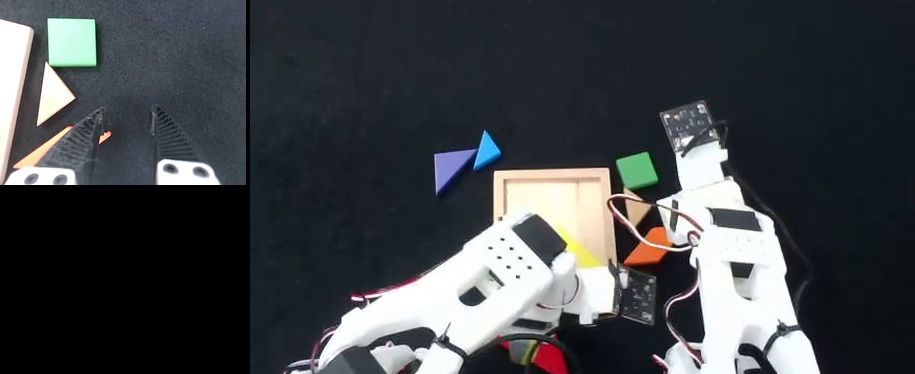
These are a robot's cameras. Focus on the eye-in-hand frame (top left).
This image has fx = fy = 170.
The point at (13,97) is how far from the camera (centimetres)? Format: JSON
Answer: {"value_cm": 13.0}
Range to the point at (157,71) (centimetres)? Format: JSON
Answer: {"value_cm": 15.5}
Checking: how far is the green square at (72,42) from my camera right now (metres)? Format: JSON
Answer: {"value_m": 0.135}
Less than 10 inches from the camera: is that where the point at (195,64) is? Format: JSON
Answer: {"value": true}
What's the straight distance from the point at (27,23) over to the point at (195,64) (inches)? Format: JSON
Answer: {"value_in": 5.7}
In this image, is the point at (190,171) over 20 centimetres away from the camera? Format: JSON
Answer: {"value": false}
